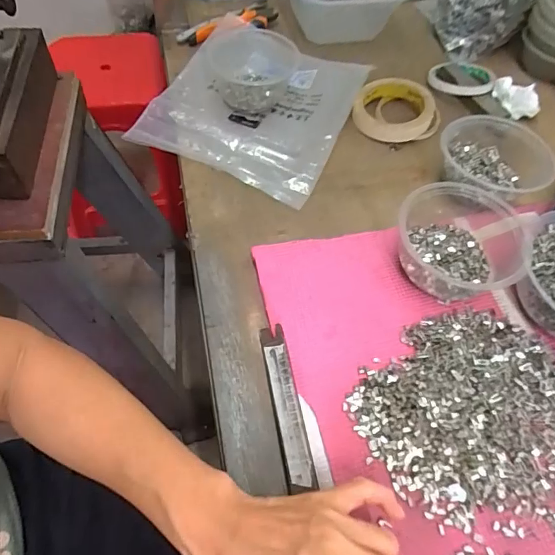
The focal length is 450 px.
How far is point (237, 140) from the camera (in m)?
0.561
